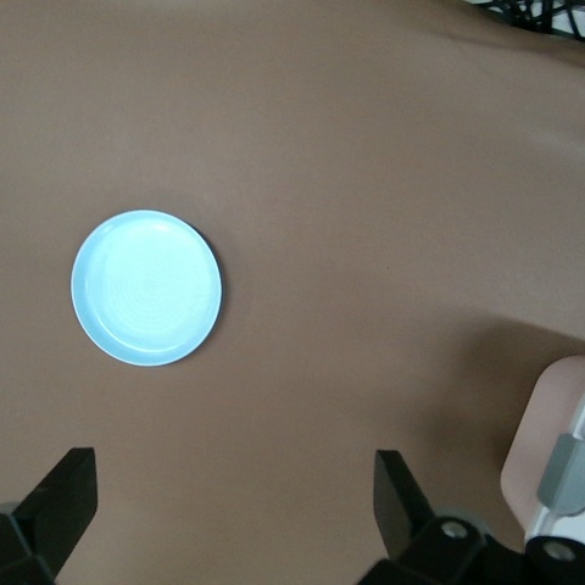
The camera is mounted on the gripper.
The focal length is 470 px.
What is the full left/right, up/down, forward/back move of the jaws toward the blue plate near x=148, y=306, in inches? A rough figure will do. left 5, up 1, forward 16
